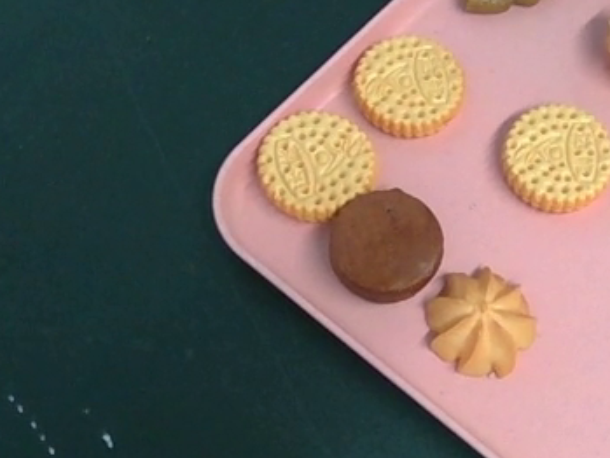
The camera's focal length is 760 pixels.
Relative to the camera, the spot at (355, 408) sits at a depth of 28.5 centimeters.
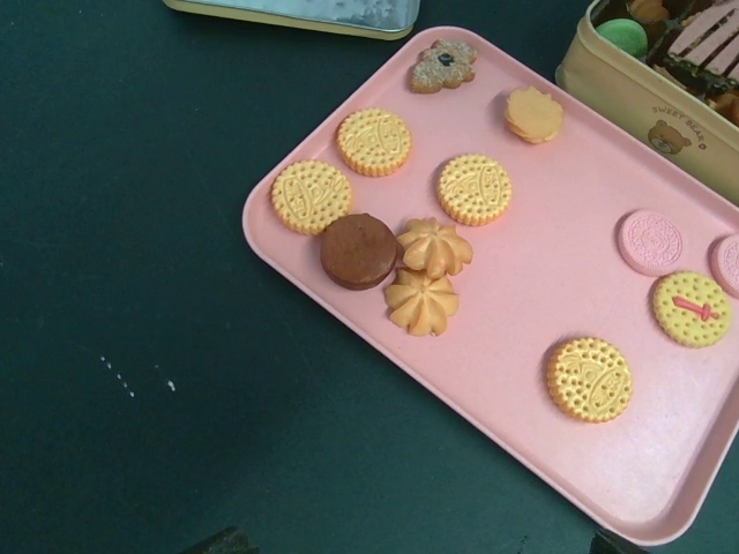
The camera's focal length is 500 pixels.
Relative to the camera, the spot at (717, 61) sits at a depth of 30.0 centimeters.
